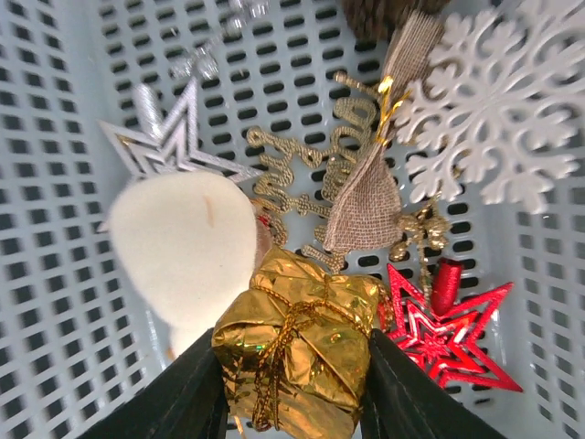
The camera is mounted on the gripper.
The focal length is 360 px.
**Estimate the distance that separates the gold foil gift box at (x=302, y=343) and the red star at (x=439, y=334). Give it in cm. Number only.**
12.6

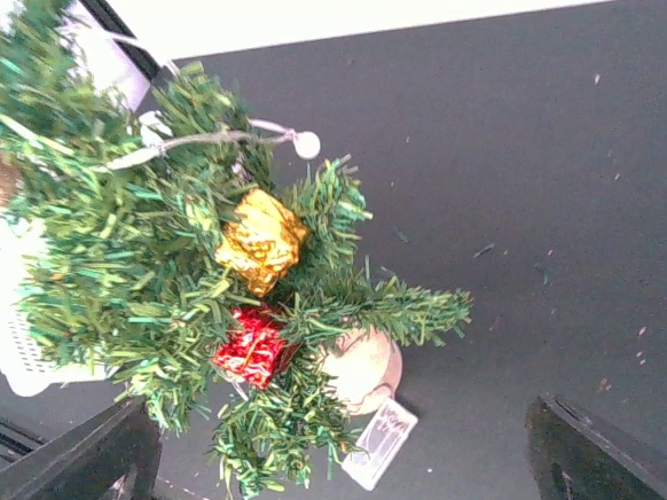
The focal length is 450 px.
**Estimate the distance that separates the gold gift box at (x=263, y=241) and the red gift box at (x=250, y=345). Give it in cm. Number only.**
6.3

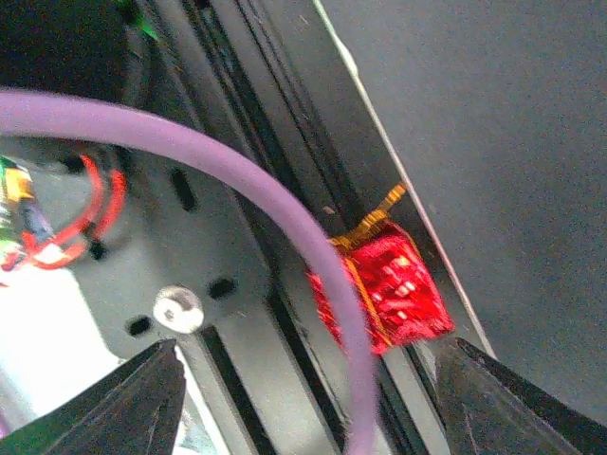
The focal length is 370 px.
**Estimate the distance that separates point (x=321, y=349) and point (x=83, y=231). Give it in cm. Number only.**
9.4

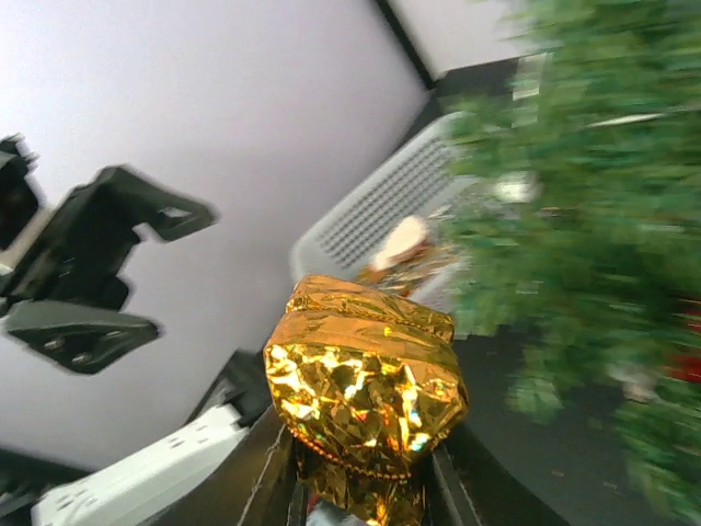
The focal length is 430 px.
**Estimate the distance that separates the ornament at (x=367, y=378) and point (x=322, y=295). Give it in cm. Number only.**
2.4

